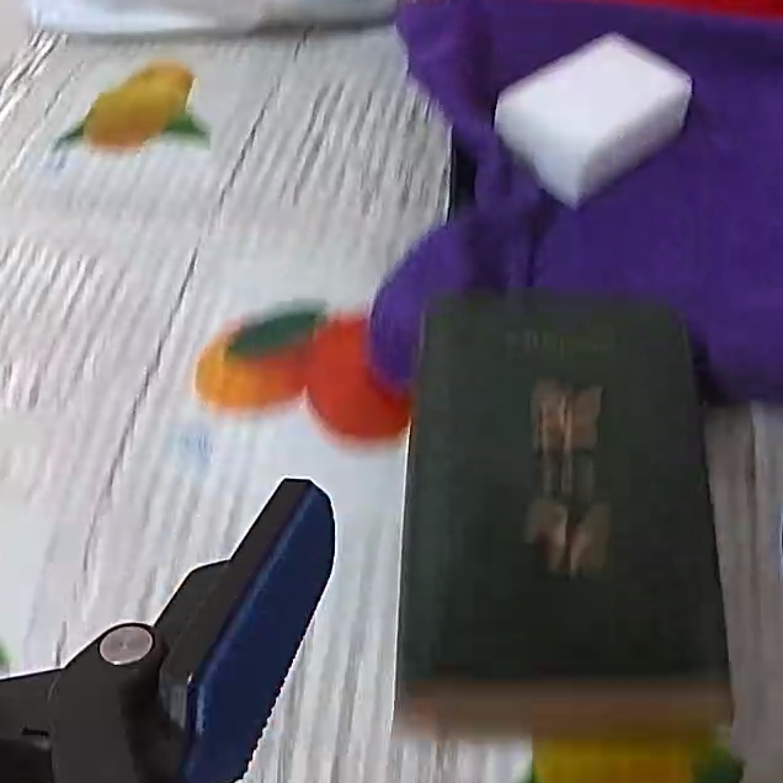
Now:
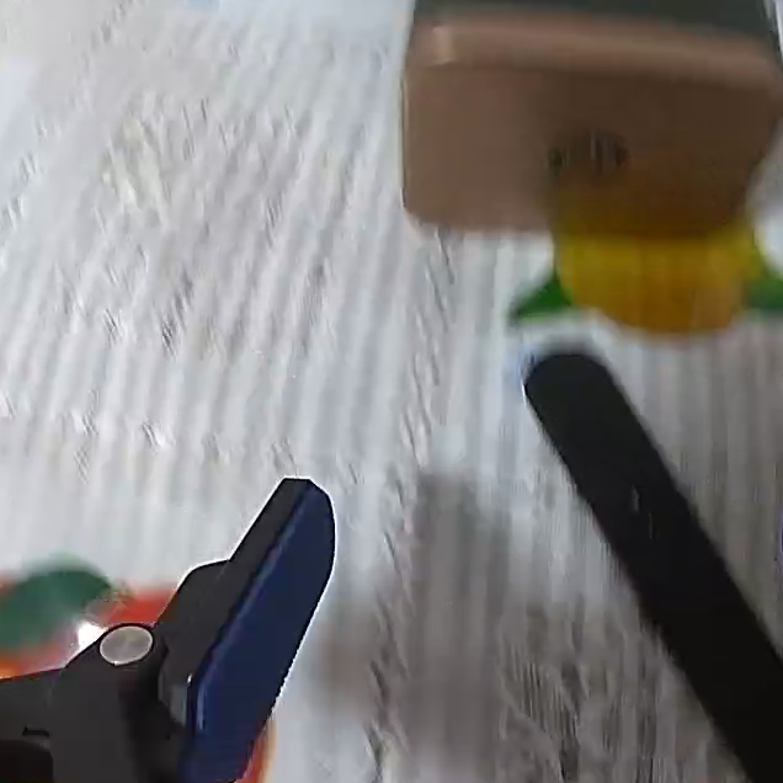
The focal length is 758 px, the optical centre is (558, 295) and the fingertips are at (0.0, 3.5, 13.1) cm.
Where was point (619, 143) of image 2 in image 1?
[591, 693]
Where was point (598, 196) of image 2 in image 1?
[572, 712]
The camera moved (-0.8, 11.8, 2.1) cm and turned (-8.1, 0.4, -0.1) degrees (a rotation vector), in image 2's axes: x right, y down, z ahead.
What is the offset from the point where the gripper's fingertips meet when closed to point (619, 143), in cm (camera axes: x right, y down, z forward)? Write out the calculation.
In image 1: (591, 693)
Lens distortion: too large to triangulate
Estimated depth ≈ 15.9 cm
Right of the camera = (x - centre x) · depth / focal length = (619 - 558) · 15.9 / 758 = 1.3 cm
Down from the camera = (y - centre y) · depth / focal length = (143 - 295) · 15.9 / 758 = -3.2 cm
Offset = (right, down, depth) - fingertips = (1.3, -3.2, 15.9) - (0.0, 3.5, 13.1) = (1.3, -6.7, 2.8) cm
Would the fingertips close on that exact spot? no
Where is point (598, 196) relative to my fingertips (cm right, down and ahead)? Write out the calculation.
In image 1: (572, 712)
Lens distortion: too large to triangulate
Estimated depth ≈ 17.5 cm
Right of the camera = (x - centre x) · depth / focal length = (598 - 558) · 17.5 / 758 = 0.9 cm
Down from the camera = (y - centre y) · depth / focal length = (196 - 295) · 17.5 / 758 = -2.3 cm
Offset = (right, down, depth) - fingertips = (0.9, -2.3, 17.5) - (0.0, 3.5, 13.1) = (0.9, -5.8, 4.4) cm
Would the fingertips close on that exact spot? no
